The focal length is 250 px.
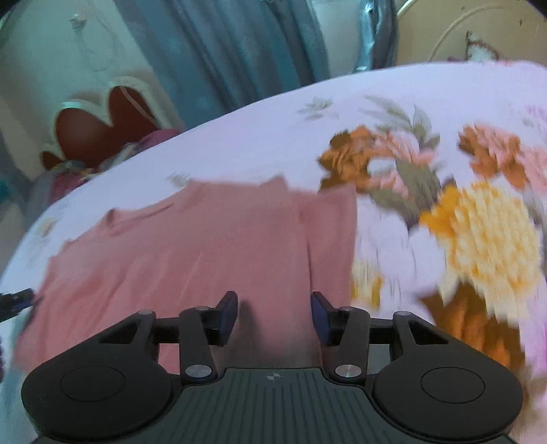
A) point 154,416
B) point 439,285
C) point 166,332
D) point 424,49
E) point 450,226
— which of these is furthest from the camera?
point 424,49

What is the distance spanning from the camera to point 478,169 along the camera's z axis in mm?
187

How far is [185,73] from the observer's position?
40.84 inches

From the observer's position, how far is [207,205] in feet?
0.92

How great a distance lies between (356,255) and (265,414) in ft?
0.53

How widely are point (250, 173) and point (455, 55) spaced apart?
4.462 feet

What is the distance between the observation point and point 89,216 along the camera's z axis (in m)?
0.42

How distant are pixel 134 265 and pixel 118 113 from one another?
1494mm

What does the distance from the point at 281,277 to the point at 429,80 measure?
397 mm

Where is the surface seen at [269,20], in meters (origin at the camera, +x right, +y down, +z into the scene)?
(-0.018, -0.951, 0.825)

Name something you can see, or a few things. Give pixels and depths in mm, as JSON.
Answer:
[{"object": "bedsheet", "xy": [444, 222], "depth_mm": 175}, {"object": "dark red headboard", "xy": [99, 126], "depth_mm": 1293}]

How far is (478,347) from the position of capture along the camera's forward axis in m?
0.11

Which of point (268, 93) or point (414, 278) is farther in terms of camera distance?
point (268, 93)

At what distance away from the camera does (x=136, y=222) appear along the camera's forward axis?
1.053 feet

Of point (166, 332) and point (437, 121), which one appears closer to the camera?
point (166, 332)

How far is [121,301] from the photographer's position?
0.23 metres

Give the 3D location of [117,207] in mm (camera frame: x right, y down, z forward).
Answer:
(-274, -51, 387)

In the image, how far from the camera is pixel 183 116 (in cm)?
124.9
